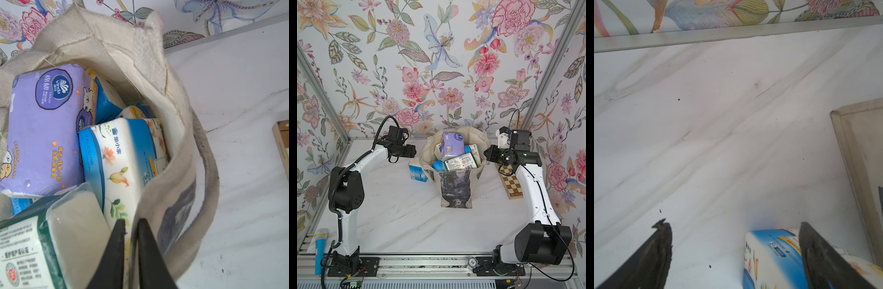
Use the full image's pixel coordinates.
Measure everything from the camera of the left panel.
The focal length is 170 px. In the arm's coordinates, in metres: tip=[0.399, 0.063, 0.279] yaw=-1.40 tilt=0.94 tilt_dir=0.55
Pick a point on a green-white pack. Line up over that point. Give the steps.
Green-white pack: at (14, 252)
Where the gripper would land: (193, 214)
Offset right in the picture ≈ -0.091 m
Offset up in the picture ≈ -0.018 m
Picture right, in the arm's axes = (cos(yaw), sin(yaw)) = (cos(-1.40), sin(-1.40)) = (0.170, -0.985)
Picture up, in the arm's axes = (-sin(yaw), cos(yaw)) = (0.985, 0.170)
Move = offset right × picture right + offset up × picture up = -0.091 × (0.170, -0.985) + (-0.018) × (0.985, 0.170) = (-0.033, 0.087) m
Target = tip + move = (0.399, 0.063) + (-0.033, 0.087) = (0.366, 0.150) m
Length of the move = √((-0.033)² + 0.087²) = 0.093 m
Lined up already (within 0.02 m)? 0.093 ≥ 0.02, so no
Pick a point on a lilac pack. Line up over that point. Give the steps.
Lilac pack: at (44, 136)
Where the gripper would land: (193, 214)
Offset right in the picture ≈ -0.099 m
Offset up in the picture ≈ 0.072 m
Picture right, in the arm's axes = (cos(yaw), sin(yaw)) = (cos(-1.40), sin(-1.40)) = (0.170, -0.985)
Picture up, in the arm's axes = (-sin(yaw), cos(yaw)) = (0.985, 0.170)
Move = offset right × picture right + offset up × picture up = -0.099 × (0.170, -0.985) + 0.072 × (0.985, 0.170) = (0.054, 0.110) m
Target = tip + move = (0.399, 0.063) + (0.054, 0.110) = (0.453, 0.173) m
Length of the move = √(0.054² + 0.110²) = 0.123 m
Lined up already (within 0.02 m)? 0.123 ≥ 0.02, so no
